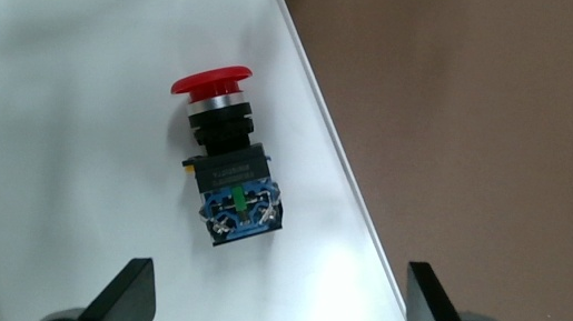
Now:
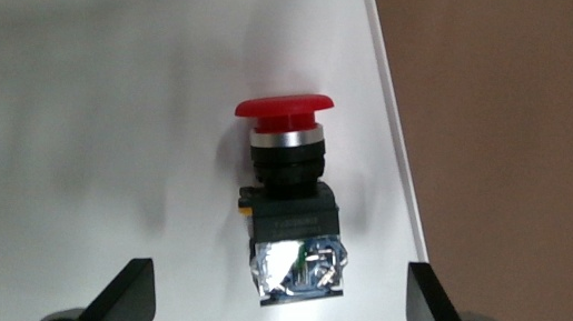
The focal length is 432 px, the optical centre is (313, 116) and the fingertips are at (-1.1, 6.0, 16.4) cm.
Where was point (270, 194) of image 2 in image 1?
[210, 154]
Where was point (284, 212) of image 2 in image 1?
[220, 163]
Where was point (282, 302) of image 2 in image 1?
[230, 240]
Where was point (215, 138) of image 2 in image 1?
[162, 120]
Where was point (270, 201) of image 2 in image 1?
[208, 157]
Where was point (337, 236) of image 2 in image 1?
[269, 177]
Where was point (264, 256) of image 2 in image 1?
[209, 203]
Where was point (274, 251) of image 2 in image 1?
[217, 198]
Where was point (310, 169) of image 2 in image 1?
[238, 125]
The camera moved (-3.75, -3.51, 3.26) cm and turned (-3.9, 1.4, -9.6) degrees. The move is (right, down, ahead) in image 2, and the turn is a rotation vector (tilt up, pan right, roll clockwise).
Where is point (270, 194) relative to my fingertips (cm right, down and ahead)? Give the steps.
In image 1: (210, 154)
Lens distortion: small
Without the rotation = (210, 154) rotated by (3.9, -1.4, 9.6) degrees = (197, 106)
Parallax in y = 106 − 194 = -88 px
Pixels from centre = 106 − 116 = -10 px
Depth = (focal length × move down − pixels from centre × move ahead) / parallax = (432 × (-3.51) − (-10) × 3.26) / (-88) = (-1516.32 − (-32.6)) / (-88) = -1483.72 / (-88) = 16.9 cm
Right of the camera = (x − centre x) × depth / focal length = (270 − 313) × 16.9 / 432 = -1.7 cm
Down from the camera = (y − centre y) × depth / focal length = (194 − 116) × 16.9 / 432 = 3.1 cm
Offset = (right, down, depth) − fingertips = (-1.7, 3.1, 16.9) − (-1.1, 6.0, 16.4) = (-0.6, -2.9, 0.5) cm
Would the fingertips close on that exact spot? no
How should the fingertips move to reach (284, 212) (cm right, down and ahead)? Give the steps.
In image 1: (220, 163)
Lens distortion: small
Without the rotation = (220, 163) rotated by (3.9, -1.4, 9.6) degrees = (205, 117)
Parallax in y = 117 − 212 = -95 px
Pixels from centre = 117 − 116 = 1 px
Depth = (focal length × move down − pixels from centre × move ahead) / parallax = (432 × (-3.51) − 1 × 3.26) / (-95) = (-1516.32 − 3.26) / (-95) = -1519.58 / (-95) = 16.0 cm
Right of the camera = (x − centre x) × depth / focal length = (284 − 313) × 16.0 / 432 = -1.1 cm
Down from the camera = (y − centre y) × depth / focal length = (212 − 116) × 16.0 / 432 = 3.6 cm
Offset = (right, down, depth) − fingertips = (-1.1, 3.6, 16.0) − (-1.1, 6.0, 16.4) = (0.0, -2.4, -0.4) cm
Would the fingertips close on that exact spot? no
